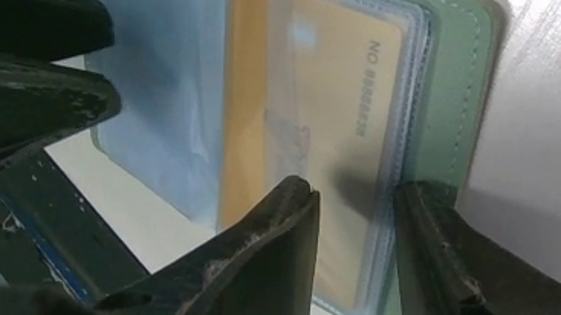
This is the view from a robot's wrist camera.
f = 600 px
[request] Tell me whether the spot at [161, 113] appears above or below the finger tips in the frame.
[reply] above
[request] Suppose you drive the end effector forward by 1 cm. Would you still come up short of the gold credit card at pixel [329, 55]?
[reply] yes
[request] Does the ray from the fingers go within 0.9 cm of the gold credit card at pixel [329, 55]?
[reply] no
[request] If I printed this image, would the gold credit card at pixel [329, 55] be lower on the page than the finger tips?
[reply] no
